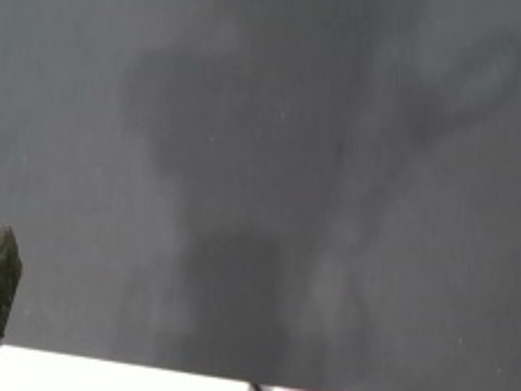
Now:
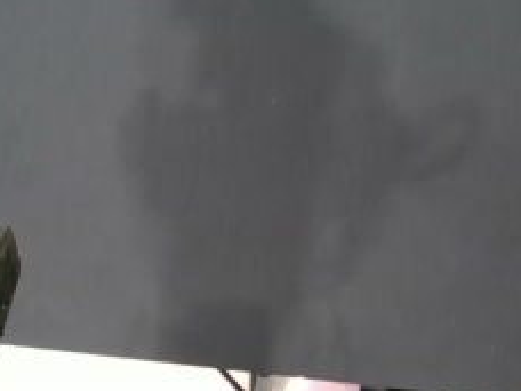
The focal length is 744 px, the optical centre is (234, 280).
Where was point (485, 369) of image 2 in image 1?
[490, 390]
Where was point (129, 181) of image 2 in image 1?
[131, 191]
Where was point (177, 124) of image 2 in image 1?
[183, 135]
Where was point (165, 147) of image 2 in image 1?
[170, 158]
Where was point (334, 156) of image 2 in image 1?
[347, 175]
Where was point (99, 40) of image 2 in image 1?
[103, 44]
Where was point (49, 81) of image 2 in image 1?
[49, 85]
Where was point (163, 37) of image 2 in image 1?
[171, 45]
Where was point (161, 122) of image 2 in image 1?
[166, 132]
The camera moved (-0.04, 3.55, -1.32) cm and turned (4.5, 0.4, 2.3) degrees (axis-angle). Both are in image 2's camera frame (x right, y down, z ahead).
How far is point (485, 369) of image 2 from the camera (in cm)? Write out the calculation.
In image 1: (490, 390)
Lens distortion: small
Corrected for the turn = (490, 390) rotated by (-4.5, -0.4, -2.3) degrees = (493, 440)
Disparity in y = 440 − 369 = 71 px
Pixels from centre = 440 − 280 = 160 px
Depth = (focal length × move down − pixels from centre × move ahead) / disparity = (744 × 3.55 − 160 × (-1.32)) / 71 = (2641.2 − (-211.2)) / 71 = 2852.4 / 71 = 40.2 cm
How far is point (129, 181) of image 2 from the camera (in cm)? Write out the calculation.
In image 1: (131, 191)
Lens distortion: small
Corrected for the turn = (131, 191) rotated by (-4.5, -0.4, -2.3) degrees = (124, 254)
Disparity in y = 254 − 181 = 73 px
Pixels from centre = 254 − 280 = -26 px
Depth = (focal length × move down − pixels from centre × move ahead) / disparity = (744 × 3.55 − (-26) × (-1.32)) / 73 = (2641.2 − 34.32) / 73 = 2606.88 / 73 = 35.7 cm
